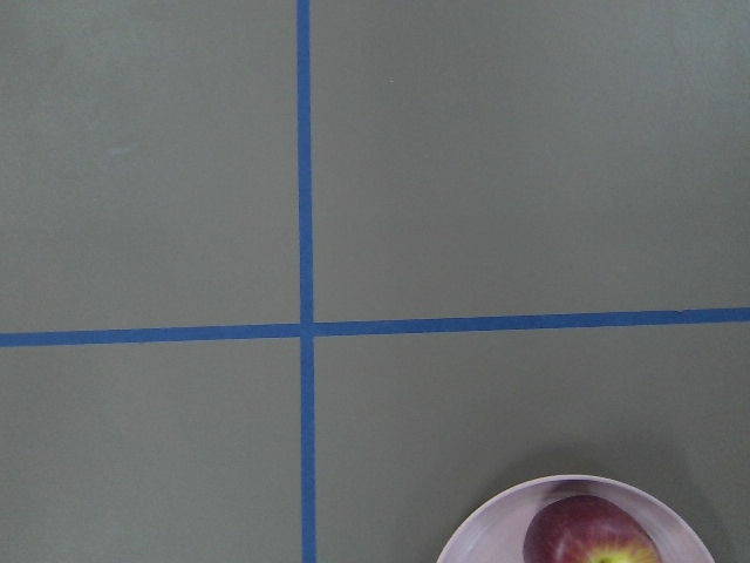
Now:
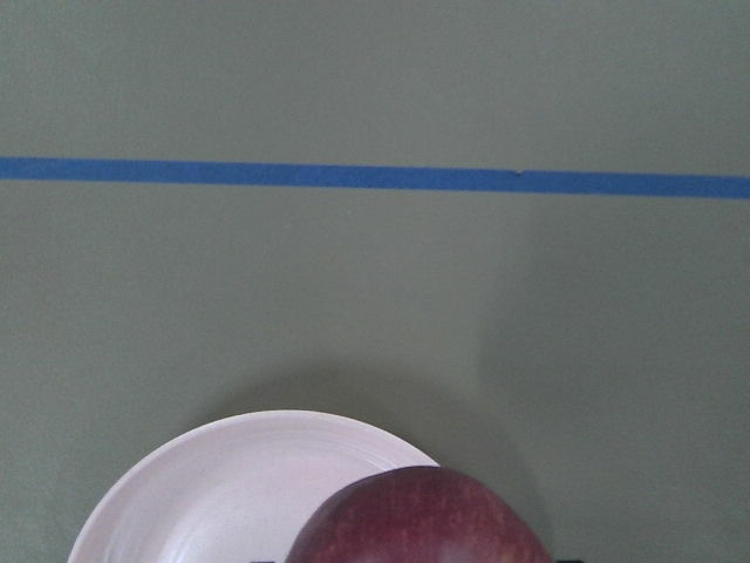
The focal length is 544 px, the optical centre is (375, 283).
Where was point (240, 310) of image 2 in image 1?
[517, 403]
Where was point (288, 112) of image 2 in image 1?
[538, 266]
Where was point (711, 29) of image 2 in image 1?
out of view
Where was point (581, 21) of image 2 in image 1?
[726, 193]
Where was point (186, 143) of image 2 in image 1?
[471, 292]
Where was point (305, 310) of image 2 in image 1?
[562, 400]
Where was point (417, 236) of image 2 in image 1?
[634, 343]
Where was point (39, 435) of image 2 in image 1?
[380, 504]
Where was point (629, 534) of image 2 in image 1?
out of view
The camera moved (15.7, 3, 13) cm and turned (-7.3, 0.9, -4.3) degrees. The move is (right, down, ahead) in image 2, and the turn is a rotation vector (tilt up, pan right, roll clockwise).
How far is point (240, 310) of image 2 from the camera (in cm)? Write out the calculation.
In image 1: (517, 403)
Lens distortion: small
With the camera's turn undone = (517, 403) rotated by (7.3, -0.9, 4.3) degrees = (498, 341)
Disparity in x = 498 - 240 = 258 px
Pixels from centre = 498 - 375 = 123 px
Depth = (focal length · move right - pixels from centre · move ahead) / disparity = (544 · 15.7 - 123 · 13) / 258 = (8540.8 - 1599) / 258 = 6941.8 / 258 = 26.9 cm
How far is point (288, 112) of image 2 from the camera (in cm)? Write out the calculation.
In image 1: (538, 266)
Lens distortion: small
With the camera's turn undone = (538, 266) rotated by (7.3, -0.9, 4.3) degrees = (534, 208)
Disparity in x = 534 - 288 = 246 px
Pixels from centre = 534 - 375 = 159 px
Depth = (focal length · move right - pixels from centre · move ahead) / disparity = (544 · 15.7 - 159 · 13) / 246 = (8540.8 - 2067) / 246 = 6473.8 / 246 = 26.3 cm
